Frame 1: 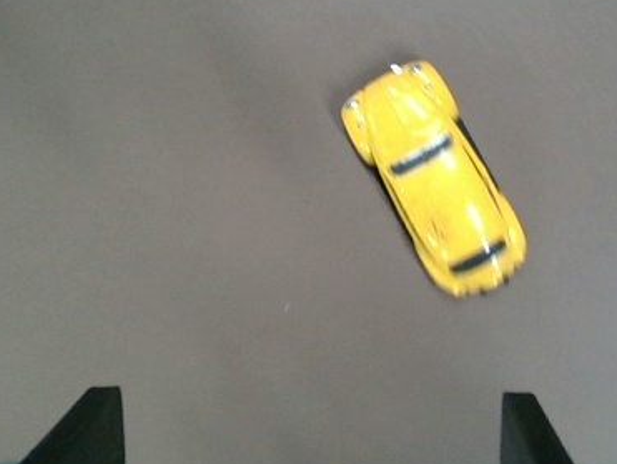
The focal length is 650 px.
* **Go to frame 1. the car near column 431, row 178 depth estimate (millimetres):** 261
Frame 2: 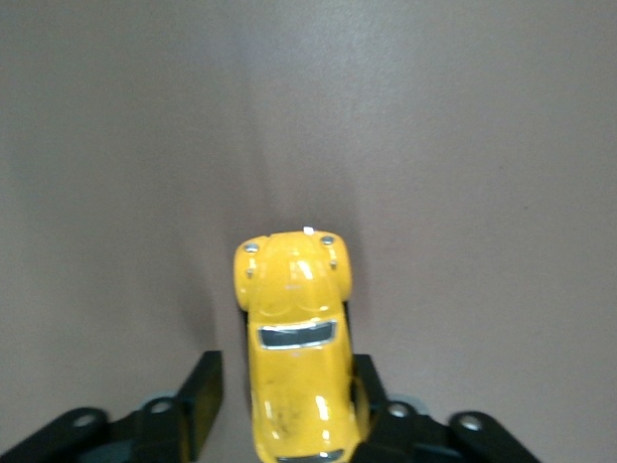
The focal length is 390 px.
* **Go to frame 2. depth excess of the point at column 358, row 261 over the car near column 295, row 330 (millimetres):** 34
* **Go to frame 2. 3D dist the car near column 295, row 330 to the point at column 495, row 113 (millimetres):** 125
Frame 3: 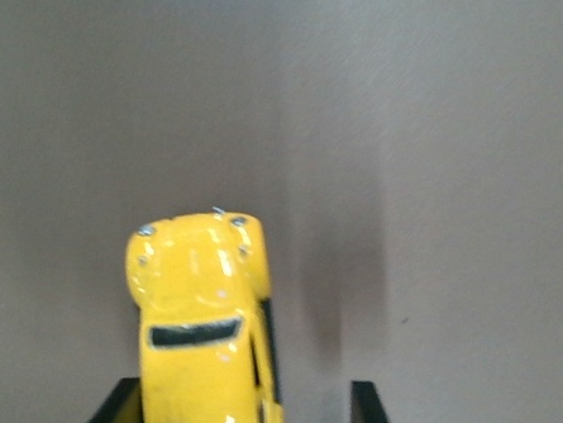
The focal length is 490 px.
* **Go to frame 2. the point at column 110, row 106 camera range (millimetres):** 162
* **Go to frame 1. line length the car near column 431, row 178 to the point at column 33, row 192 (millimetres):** 188
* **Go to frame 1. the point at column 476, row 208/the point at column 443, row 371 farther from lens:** point at column 443, row 371
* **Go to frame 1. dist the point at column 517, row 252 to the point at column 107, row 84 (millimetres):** 201
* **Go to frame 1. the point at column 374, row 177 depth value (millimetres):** 292
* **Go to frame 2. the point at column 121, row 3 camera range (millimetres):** 161
